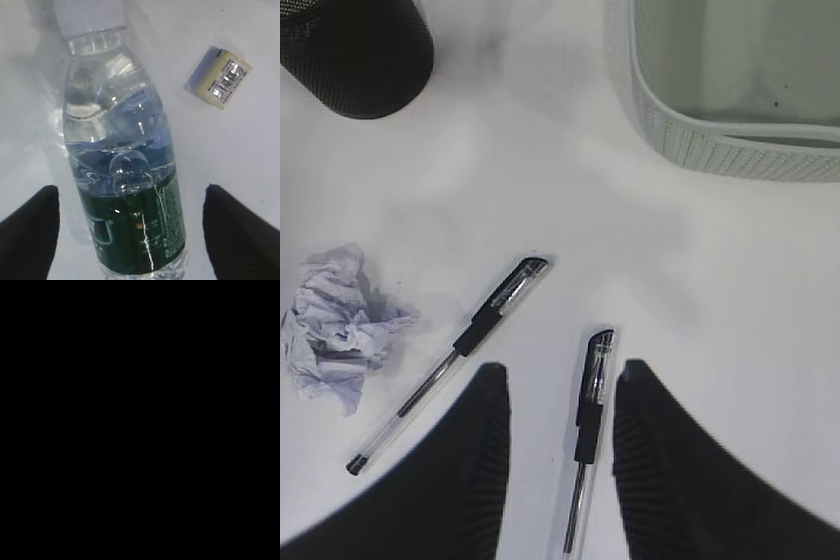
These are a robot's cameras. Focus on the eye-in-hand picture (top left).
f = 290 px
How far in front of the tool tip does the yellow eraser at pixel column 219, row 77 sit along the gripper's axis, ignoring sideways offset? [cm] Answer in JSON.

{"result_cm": 7.6}

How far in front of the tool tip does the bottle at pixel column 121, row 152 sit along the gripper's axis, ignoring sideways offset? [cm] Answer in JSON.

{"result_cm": 2.6}

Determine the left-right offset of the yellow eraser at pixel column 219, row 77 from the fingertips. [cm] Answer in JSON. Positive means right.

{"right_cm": 5.4}

